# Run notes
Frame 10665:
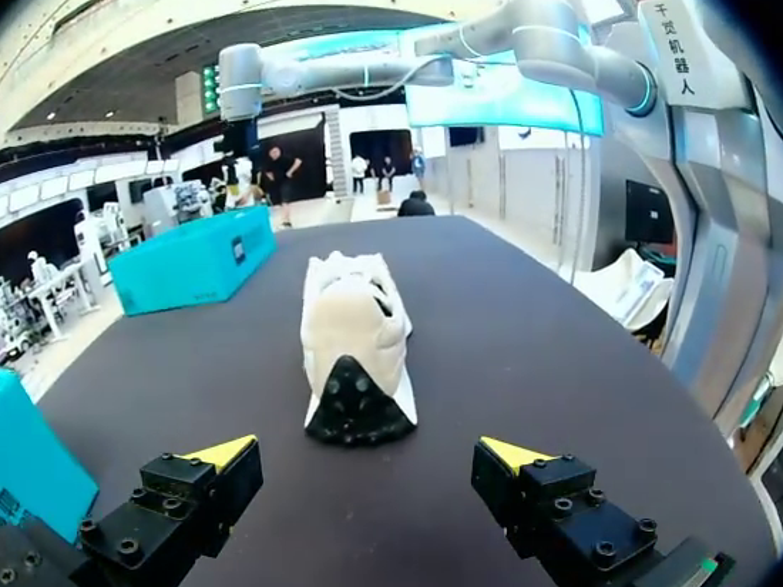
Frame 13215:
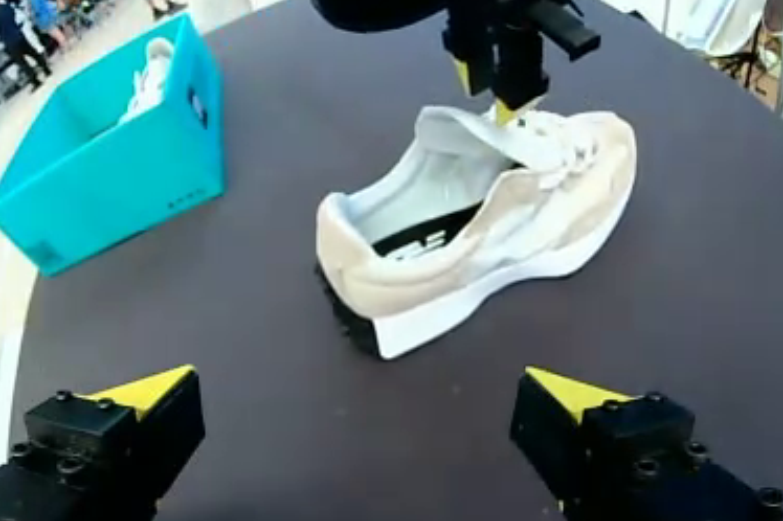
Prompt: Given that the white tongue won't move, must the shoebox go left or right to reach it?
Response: right

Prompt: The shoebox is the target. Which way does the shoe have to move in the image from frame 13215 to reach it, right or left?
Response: left

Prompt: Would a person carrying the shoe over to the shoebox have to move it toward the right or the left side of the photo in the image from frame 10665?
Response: left

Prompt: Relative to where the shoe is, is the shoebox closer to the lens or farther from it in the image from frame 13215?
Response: farther

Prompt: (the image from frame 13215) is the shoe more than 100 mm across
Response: yep

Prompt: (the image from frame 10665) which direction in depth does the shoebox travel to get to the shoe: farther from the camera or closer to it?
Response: closer

